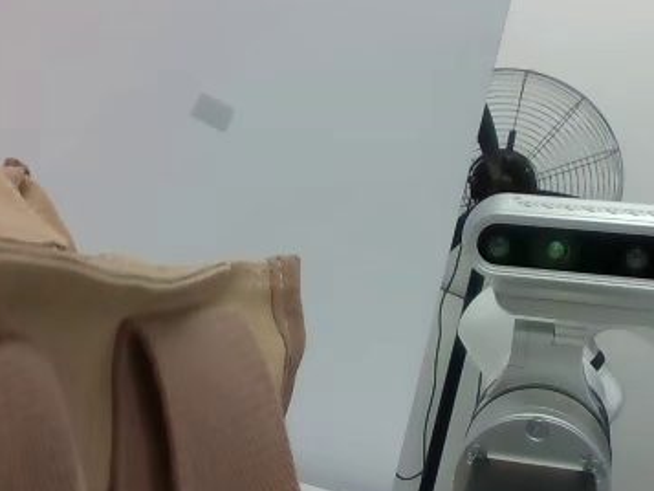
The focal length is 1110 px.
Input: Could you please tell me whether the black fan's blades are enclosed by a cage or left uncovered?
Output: Enclosed by a wire cage
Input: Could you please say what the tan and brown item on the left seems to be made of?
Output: It seems to be made of fabric.
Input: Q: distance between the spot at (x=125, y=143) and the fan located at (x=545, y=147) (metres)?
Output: 1.75
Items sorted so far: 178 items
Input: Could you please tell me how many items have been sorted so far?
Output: So far, 178 items have been sorted.
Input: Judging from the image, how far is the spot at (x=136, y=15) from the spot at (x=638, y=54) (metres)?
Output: 1.80
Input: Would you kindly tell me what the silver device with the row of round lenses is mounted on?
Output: It is mounted on a silver and white jointed support.
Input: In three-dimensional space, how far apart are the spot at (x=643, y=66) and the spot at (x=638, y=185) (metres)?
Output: 0.26
